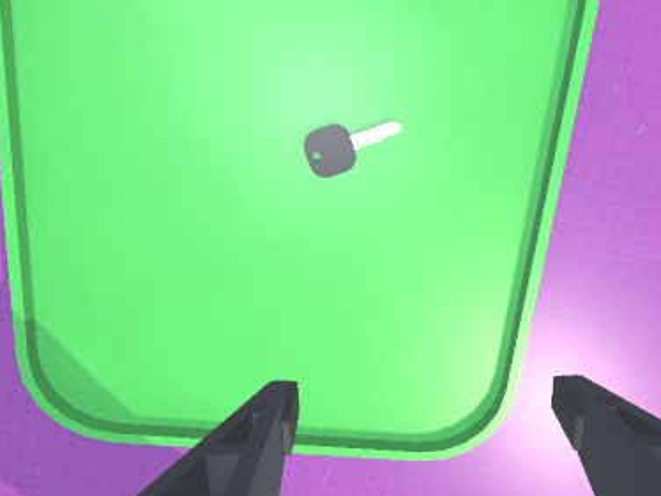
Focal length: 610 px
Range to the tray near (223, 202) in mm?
It's roughly 308 millimetres from the lens.
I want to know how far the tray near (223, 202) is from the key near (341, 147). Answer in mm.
65 millimetres
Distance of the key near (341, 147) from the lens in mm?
It's roughly 297 millimetres from the lens.
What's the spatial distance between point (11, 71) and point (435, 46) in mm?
I get 193 millimetres.
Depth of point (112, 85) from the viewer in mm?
Roughly 293 millimetres from the viewpoint.
